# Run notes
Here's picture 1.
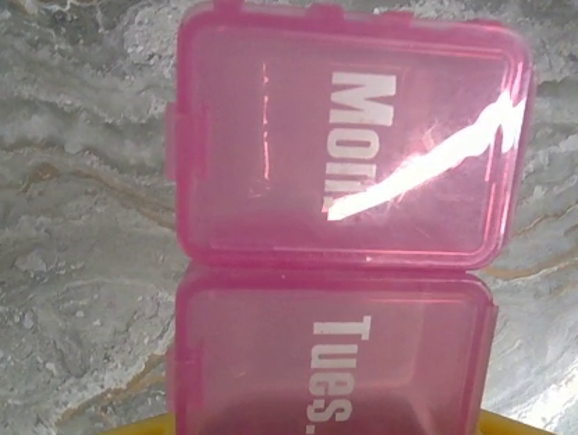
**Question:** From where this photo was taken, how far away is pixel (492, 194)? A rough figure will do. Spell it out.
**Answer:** Six centimetres

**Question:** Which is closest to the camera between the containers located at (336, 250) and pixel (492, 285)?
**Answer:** The containers located at (336, 250)

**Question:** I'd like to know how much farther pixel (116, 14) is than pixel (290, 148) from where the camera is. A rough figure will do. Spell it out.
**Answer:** Sixteen centimetres

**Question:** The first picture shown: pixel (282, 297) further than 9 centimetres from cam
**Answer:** No

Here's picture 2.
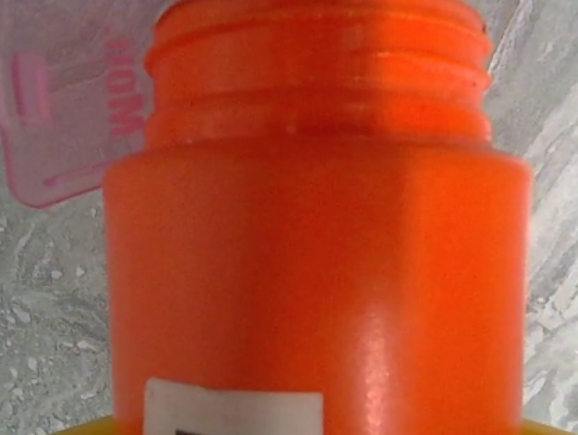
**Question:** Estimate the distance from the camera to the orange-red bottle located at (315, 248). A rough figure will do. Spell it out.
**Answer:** Five centimetres

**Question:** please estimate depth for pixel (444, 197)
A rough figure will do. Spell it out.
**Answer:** Six centimetres

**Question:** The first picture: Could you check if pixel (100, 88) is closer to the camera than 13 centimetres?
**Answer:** No

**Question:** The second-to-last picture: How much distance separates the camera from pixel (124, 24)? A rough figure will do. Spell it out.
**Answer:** Twenty-two centimetres

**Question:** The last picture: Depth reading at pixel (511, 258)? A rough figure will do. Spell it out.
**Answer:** Six centimetres

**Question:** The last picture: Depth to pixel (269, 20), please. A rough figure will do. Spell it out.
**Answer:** Six centimetres

